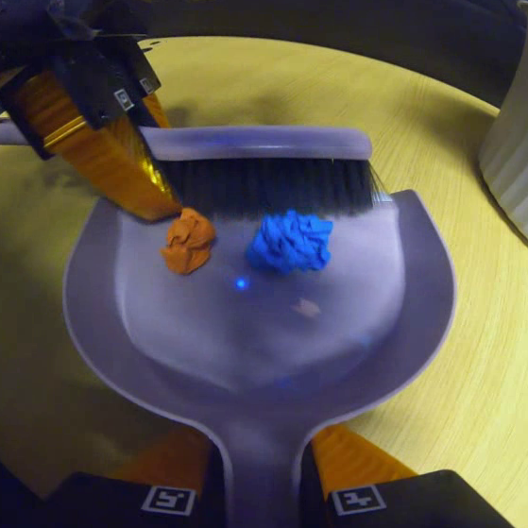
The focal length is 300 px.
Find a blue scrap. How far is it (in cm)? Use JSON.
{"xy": [285, 249], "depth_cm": 15.9}
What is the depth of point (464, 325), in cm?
15.1
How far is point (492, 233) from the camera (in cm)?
17.8
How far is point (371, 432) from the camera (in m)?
0.131
